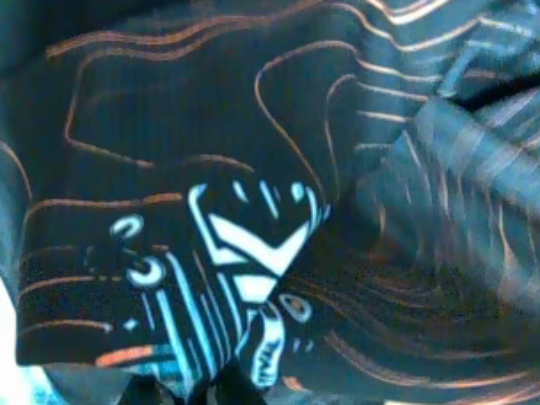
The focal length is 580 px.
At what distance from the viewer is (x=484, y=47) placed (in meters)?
0.210

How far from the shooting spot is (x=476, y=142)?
209 mm

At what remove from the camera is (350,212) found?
7.68 inches

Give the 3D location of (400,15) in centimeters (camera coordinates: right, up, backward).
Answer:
(4.3, 6.4, -19.9)

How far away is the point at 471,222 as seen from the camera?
210 mm

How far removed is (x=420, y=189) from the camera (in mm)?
203

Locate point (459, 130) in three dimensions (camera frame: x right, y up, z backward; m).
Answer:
(0.064, 0.025, -0.207)

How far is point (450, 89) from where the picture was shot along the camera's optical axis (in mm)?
209

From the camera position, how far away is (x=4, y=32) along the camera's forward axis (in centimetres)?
16.3

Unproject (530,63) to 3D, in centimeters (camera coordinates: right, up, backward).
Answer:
(9.1, 5.0, -21.5)

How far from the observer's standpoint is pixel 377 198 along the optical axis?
0.650 ft

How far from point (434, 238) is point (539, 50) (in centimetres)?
7.8

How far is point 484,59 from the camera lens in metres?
0.211
